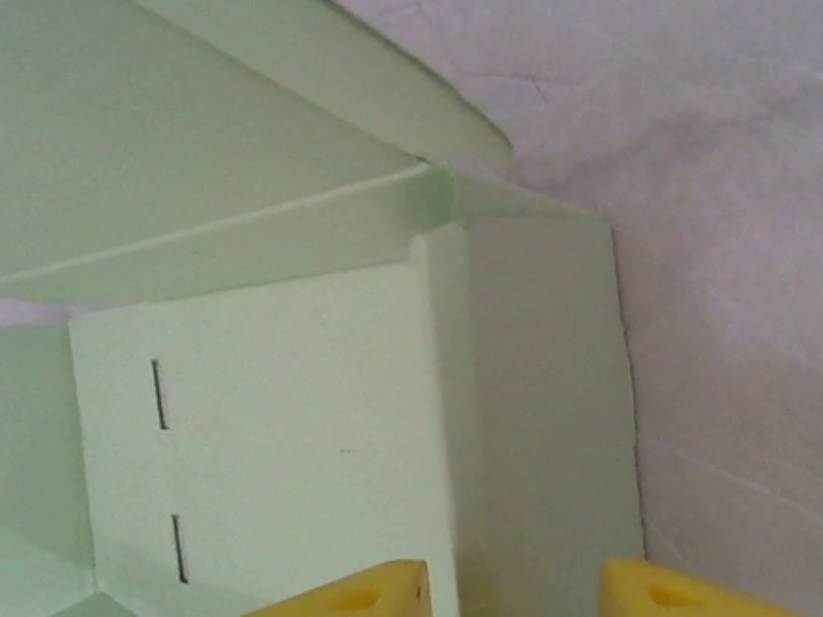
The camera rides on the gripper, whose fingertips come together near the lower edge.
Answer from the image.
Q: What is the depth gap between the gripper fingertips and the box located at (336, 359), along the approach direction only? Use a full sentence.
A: Only counting the approach direction, the box located at (336, 359) is forward of the fingertip plane by 7.5cm.
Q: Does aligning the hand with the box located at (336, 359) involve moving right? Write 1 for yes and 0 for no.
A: 0
